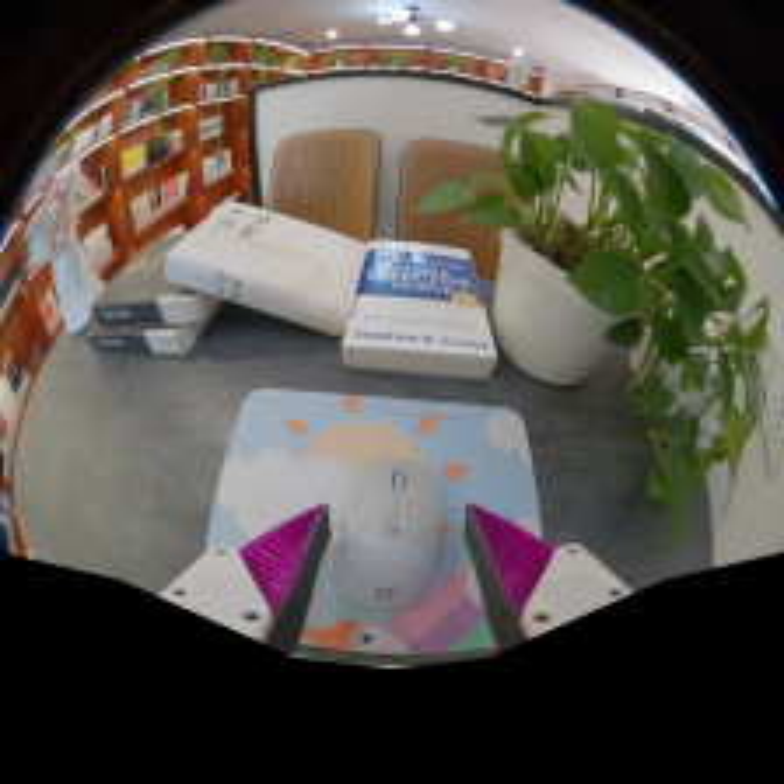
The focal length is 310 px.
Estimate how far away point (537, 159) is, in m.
0.15
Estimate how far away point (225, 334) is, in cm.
30.8
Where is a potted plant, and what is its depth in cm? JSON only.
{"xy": [631, 278], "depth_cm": 11.7}
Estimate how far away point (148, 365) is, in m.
0.28
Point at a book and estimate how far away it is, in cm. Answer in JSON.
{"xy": [418, 309], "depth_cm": 30.0}
